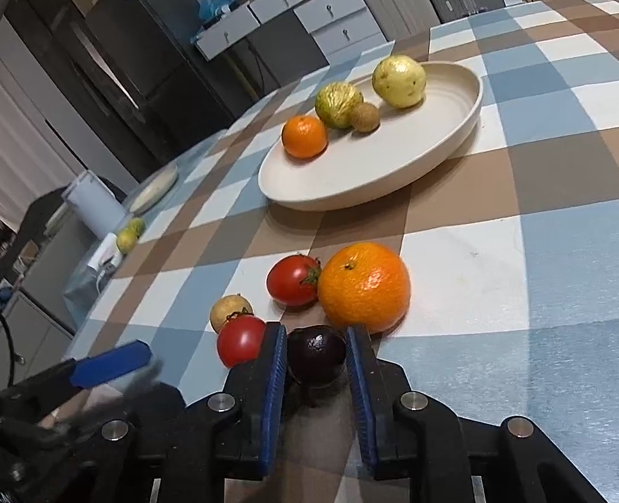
Operator: is the spot at (x=455, y=282) further away than 60 millimeters from cam
True or false?
Robot: True
Operator: Which object, the spot at (x=189, y=259) or the spot at (x=179, y=108), has more distance to the camera?
Robot: The spot at (x=179, y=108)
Operator: Which is at a greater distance from the camera, the spot at (x=393, y=415) or the spot at (x=43, y=68)?
Robot: The spot at (x=43, y=68)
Operator: Give me the depth of the spot at (x=404, y=471). I need it in mm.
Robot: About 63 millimeters
Operator: Distance from the spot at (x=43, y=68) to the spot at (x=404, y=471) in mm?
Robot: About 3687 millimeters
Operator: Please give distance of the spot at (x=393, y=415) from the spot at (x=193, y=107). I need it in mm.
Robot: About 2525 millimeters
Operator: How far does the camera sit from the spot at (x=193, y=107) in mm?
Robot: About 2218 millimeters
